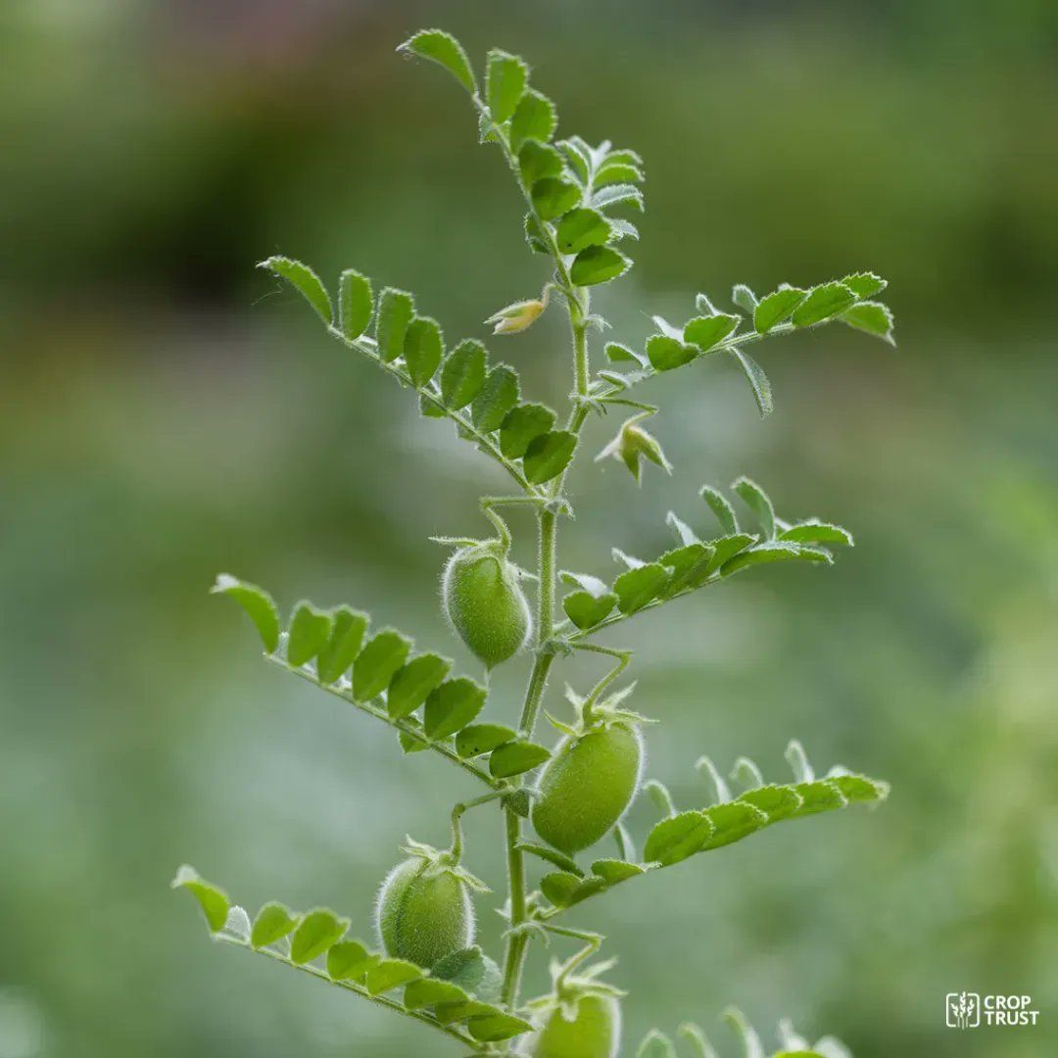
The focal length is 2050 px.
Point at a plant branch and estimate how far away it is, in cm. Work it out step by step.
Pixel: (355, 990)
Opposite edges: (216, 934), (479, 1043)
Apparent size = √((479 − 216)² + (1043 − 934)²) = 285 px
Actual size ≈ 4.3 cm
Distance = focal length × actual size ÷ apparent size = 2050 × 4.3 ÷ 285 = 30.9 cm
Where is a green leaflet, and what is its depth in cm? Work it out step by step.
Pixel: (442, 54)
Opposite edges: (413, 35), (476, 81)
Apparent size = √((476 − 413)² + (81 − 35)²) = 78 px
Actual size ≈ 1.1 cm
Distance = focal length × actual size ÷ apparent size = 2050 × 1.1 ÷ 78 = 28.9 cm
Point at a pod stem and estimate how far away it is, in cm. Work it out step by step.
Pixel: (606, 678)
Opposite edges: (585, 726), (610, 647)
Apparent size = √((610 − 585)² + (726 − 647)²) = 83 px
Actual size ≈ 1.3 cm
Distance = focal length × actual size ÷ apparent size = 2050 × 1.3 ÷ 83 = 32.1 cm
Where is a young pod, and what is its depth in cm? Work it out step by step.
Pixel: (589, 784)
Opposite edges: (550, 844), (632, 719)
Apparent size = √((632 − 550)² + (844 − 719)²) = 149 px
Actual size ≈ 2.3 cm
Distance = focal length × actual size ÷ apparent size = 2050 × 2.3 ÷ 149 = 31.6 cm
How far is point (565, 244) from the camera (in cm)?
31.0
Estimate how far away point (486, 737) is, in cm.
30.4
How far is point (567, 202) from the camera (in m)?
0.302
